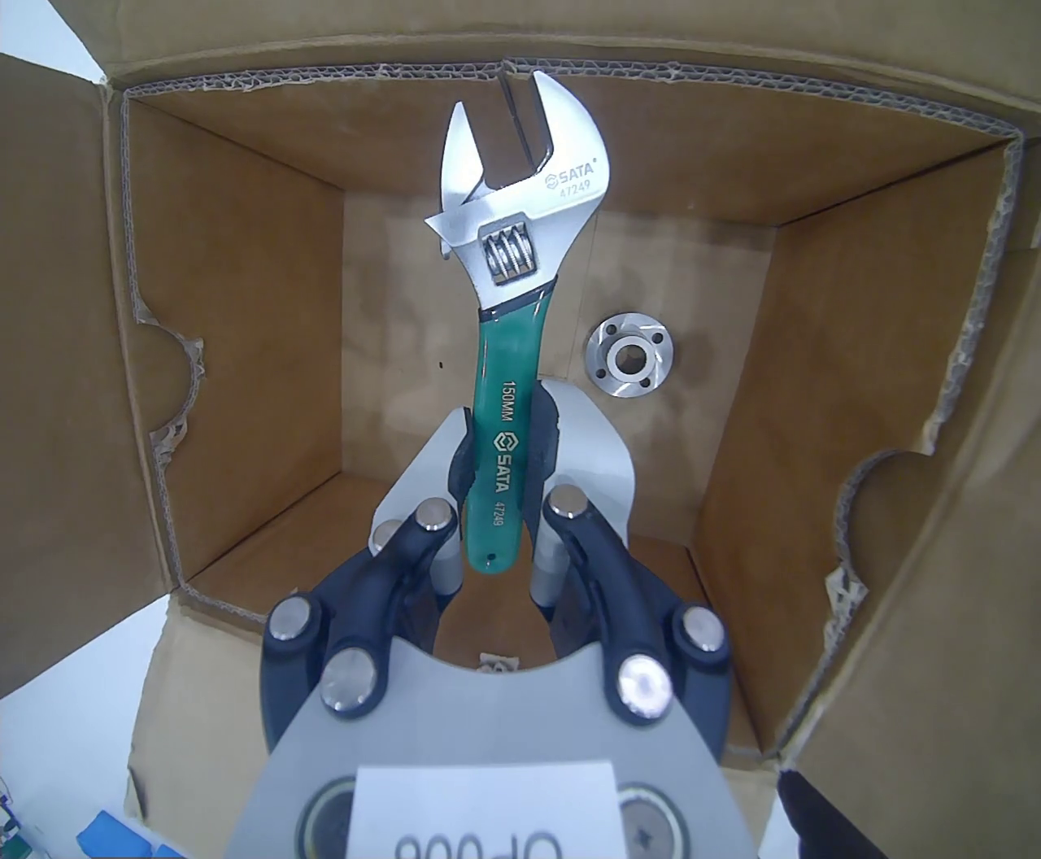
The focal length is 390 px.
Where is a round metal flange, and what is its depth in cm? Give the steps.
Position in the image: (630, 347)
Edges: (585, 355), (672, 355)
Size in the image = 672 - 585 = 87 px
True size ~ 5.9 cm
Distance = focal length * true size / size in the image = 390 * 5.9 / 87 = 26.4 cm
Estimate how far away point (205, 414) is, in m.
0.198
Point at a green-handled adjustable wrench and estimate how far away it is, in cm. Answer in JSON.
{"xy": [511, 237], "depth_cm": 10.4}
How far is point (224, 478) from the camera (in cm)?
21.8
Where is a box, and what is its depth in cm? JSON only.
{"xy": [240, 329], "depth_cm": 21.2}
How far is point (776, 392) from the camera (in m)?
0.214
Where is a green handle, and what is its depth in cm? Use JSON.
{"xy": [511, 338], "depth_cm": 11.4}
